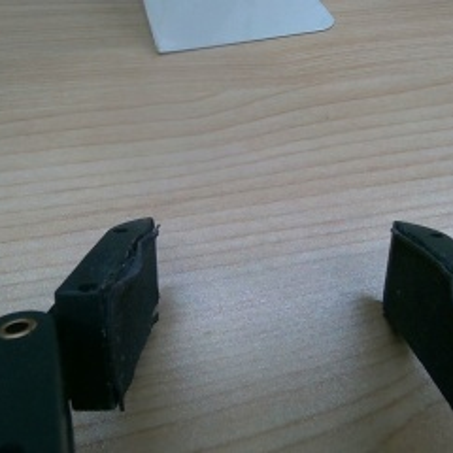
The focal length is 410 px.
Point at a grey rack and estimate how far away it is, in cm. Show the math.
Pixel: (238, 21)
Edge pixels: (150, 26), (329, 26)
Size in the image = 329 - 150 = 179 px
Physical size ≈ 8.2 cm
Depth = focal length × physical size / size in the image = 410 × 8.2 / 179 = 18.8 cm
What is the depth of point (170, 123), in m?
0.147
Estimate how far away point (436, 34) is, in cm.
18.4
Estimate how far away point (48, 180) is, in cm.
13.1
